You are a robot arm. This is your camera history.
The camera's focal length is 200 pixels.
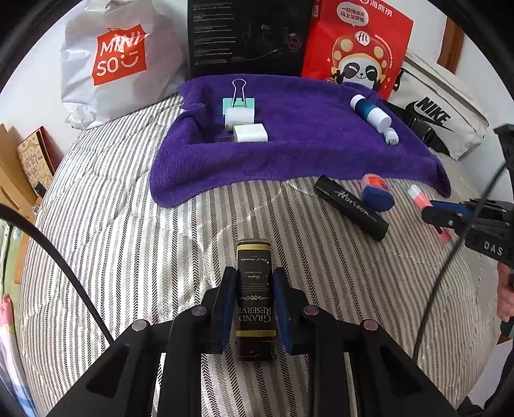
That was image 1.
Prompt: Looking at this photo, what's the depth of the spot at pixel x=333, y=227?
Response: 15.5 cm

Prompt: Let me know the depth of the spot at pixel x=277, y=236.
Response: 14.8 cm

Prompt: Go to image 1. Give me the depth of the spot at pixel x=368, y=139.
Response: 23.1 cm

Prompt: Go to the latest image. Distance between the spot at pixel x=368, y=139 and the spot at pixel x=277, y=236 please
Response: 21.3 cm

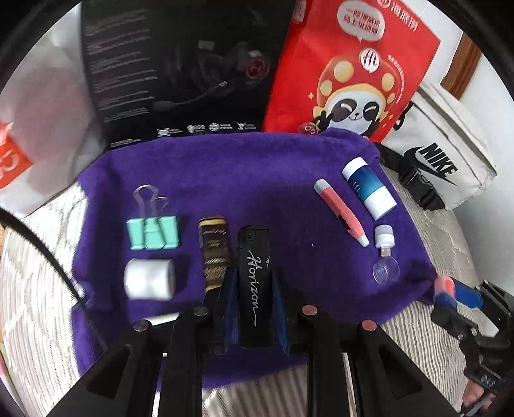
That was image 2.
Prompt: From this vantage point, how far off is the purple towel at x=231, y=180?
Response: 19.7 cm

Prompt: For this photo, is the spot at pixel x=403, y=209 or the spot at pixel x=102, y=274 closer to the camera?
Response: the spot at pixel x=102, y=274

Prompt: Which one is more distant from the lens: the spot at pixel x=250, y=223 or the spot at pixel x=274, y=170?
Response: the spot at pixel x=274, y=170

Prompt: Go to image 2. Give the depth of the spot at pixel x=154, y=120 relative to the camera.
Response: 18.1 cm

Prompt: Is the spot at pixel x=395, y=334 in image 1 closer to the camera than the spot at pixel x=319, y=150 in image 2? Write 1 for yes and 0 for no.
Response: 1

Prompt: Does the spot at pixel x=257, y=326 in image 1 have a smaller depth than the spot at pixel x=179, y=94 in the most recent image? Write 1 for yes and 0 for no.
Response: 1

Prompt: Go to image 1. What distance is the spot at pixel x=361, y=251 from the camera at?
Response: 14.5 cm

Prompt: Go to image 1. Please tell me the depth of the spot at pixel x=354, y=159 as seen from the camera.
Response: 16.4 cm

